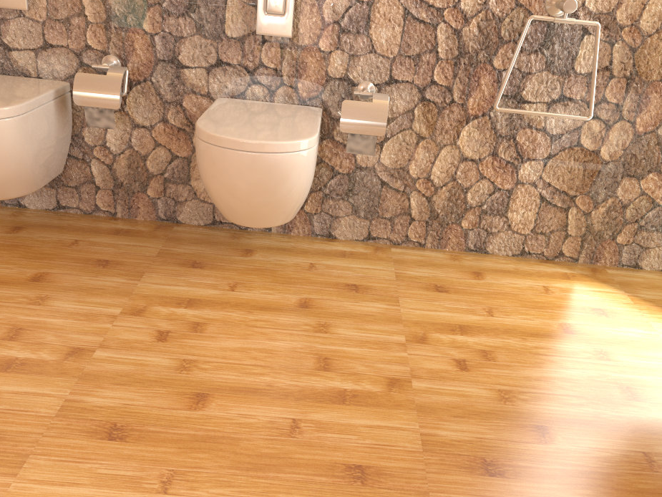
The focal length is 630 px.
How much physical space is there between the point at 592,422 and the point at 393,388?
1.65 ft

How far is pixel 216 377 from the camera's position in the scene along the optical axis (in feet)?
5.29

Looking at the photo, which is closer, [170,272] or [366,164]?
[170,272]

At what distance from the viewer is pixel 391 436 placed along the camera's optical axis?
4.85 feet

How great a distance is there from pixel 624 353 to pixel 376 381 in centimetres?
80

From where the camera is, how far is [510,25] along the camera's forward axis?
2.09 meters

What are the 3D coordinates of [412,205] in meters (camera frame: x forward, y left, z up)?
(2.36, -0.30, 0.16)

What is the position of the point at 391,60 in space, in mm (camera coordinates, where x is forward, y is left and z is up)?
(2146, -204, 637)

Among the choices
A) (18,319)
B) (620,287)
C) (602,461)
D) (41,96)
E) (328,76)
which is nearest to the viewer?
(602,461)

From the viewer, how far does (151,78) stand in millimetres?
2188

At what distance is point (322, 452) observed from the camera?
1.41m

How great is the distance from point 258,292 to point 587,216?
1263mm

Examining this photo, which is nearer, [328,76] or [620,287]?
[328,76]

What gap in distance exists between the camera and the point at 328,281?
214cm

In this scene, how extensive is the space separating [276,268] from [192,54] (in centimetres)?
78

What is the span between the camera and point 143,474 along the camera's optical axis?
1.30m

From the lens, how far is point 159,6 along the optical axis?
2.09 meters

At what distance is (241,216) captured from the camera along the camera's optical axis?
6.52 ft

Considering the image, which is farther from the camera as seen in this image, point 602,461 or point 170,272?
point 170,272

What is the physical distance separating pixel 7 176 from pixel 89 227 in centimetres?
43

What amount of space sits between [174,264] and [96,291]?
290 mm

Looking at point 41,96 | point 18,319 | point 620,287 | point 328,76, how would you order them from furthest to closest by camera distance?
point 620,287 > point 328,76 > point 41,96 > point 18,319

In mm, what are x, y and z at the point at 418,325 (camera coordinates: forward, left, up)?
(1941, -266, -235)
